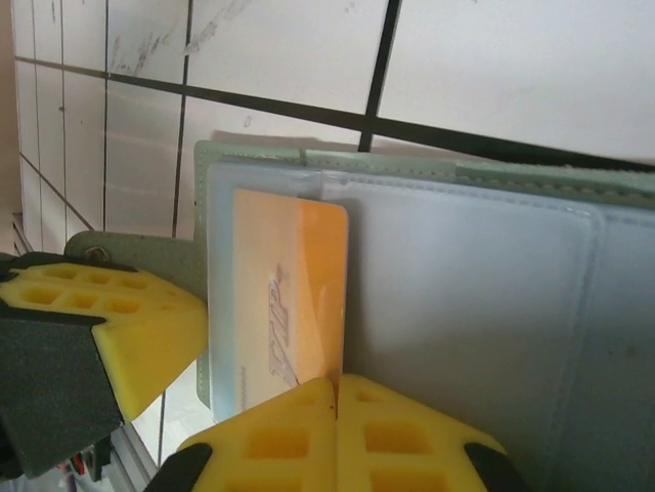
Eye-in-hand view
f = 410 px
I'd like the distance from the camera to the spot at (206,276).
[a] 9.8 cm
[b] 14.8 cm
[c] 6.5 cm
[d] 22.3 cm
b
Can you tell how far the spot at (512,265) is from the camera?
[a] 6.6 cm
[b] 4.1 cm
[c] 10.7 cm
a
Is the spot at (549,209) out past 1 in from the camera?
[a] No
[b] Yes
b
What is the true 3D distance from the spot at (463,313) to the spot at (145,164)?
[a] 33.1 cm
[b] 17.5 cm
b
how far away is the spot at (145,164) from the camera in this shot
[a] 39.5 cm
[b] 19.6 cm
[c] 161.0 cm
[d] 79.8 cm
b
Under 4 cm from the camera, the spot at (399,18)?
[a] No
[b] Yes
a
